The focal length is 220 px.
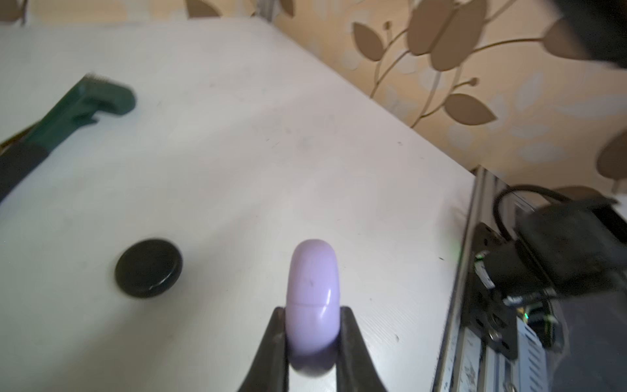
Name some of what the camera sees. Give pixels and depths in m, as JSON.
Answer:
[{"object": "black round case", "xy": [148, 268], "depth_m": 0.190}, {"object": "lilac charging case", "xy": [311, 299], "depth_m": 0.076}]

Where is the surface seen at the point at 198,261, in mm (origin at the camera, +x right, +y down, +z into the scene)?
(-116, 62, 222)

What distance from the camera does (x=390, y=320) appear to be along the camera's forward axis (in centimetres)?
25.0

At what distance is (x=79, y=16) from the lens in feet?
1.26

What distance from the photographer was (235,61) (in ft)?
1.50

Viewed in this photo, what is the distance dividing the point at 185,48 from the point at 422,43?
509 mm

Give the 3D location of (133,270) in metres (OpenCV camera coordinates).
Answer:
(-0.152, 0.060, 0.185)

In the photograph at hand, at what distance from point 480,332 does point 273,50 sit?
25.19 inches

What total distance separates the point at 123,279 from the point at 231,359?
0.11 meters

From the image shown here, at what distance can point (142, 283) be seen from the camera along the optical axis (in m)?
0.18

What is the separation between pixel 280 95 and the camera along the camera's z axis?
1.437 feet

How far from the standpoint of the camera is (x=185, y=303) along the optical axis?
0.20 metres

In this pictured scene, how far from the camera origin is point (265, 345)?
74 millimetres

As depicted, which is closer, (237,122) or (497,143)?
(237,122)

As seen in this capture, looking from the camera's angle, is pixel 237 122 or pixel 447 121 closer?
pixel 237 122

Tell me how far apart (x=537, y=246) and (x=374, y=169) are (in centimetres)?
23.1

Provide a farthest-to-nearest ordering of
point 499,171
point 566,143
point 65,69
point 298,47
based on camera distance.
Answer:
point 298,47 → point 499,171 → point 566,143 → point 65,69

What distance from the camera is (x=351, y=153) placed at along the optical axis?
0.40 m
